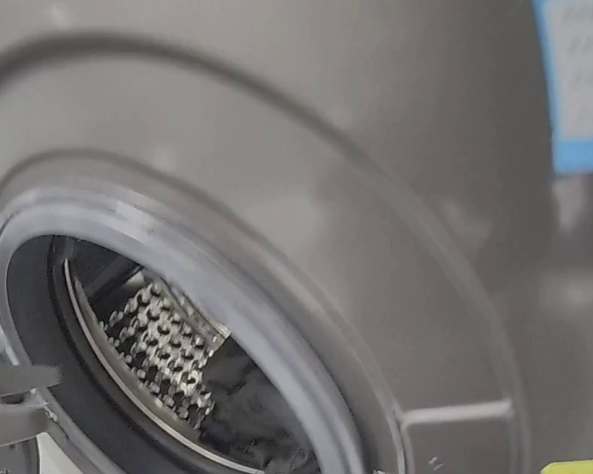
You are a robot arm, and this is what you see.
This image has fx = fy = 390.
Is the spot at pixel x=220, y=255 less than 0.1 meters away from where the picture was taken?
No
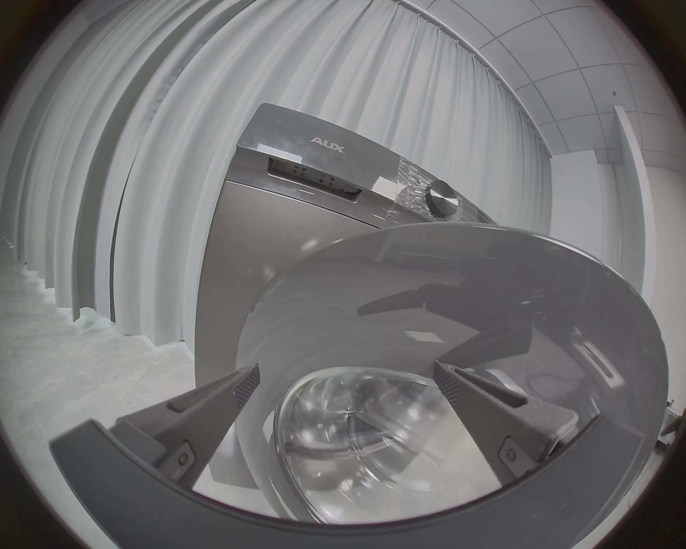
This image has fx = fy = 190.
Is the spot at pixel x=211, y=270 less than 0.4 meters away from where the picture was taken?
Yes
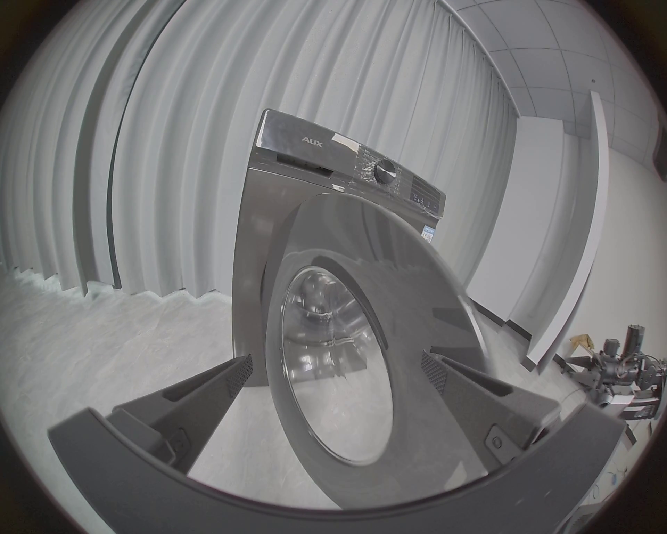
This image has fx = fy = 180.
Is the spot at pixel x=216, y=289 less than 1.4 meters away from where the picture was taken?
Yes
